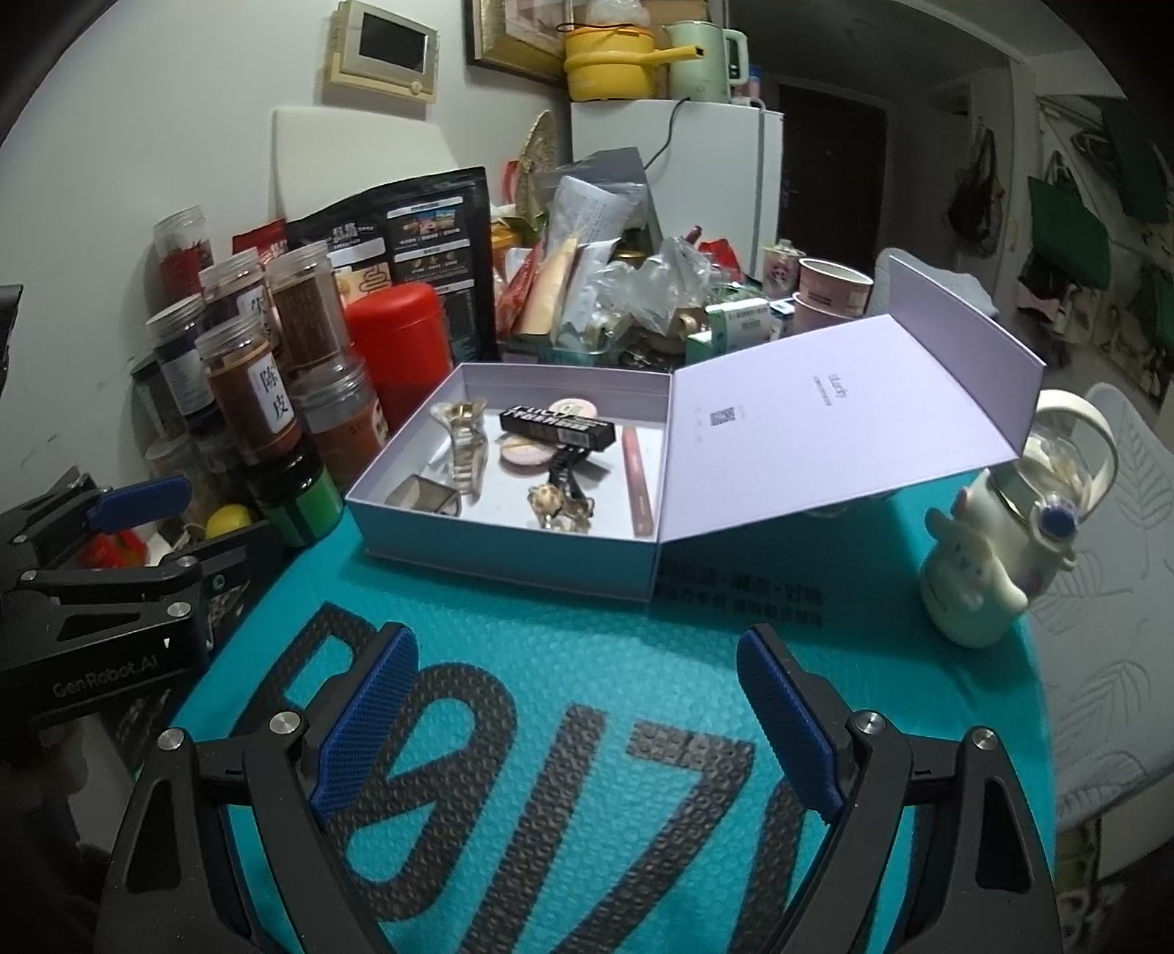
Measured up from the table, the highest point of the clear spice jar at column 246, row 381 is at 186 millimeters.
